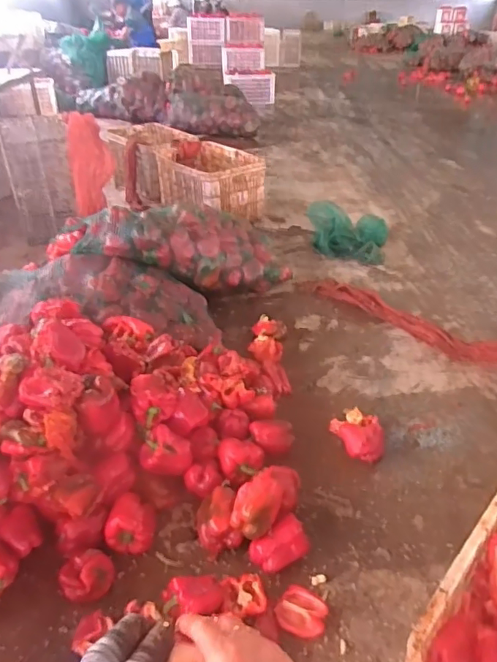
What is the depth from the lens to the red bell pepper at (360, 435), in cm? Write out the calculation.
Edge pixels: (344, 411), (380, 458)
Physical size across the view ≈ 14.5 cm
Size in pixels = sqrt((380 - 344)^2 + (458 - 411)^2) = 59 px
Focal length ≈ 510 px
Depth = focal length * physical size / size in pixels = 510 * 14.5 / 59 = 125.3 cm
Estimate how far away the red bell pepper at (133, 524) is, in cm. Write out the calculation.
Edge pixels: (130, 492), (131, 555)
Physical size across the view ≈ 12.4 cm
Size in pixels = sqrt((131 - 130)^2 + (555 - 492)^2) = 63 px
Depth = focal length * physical size / size in pixels = 510 * 12.4 / 63 = 100.4 cm
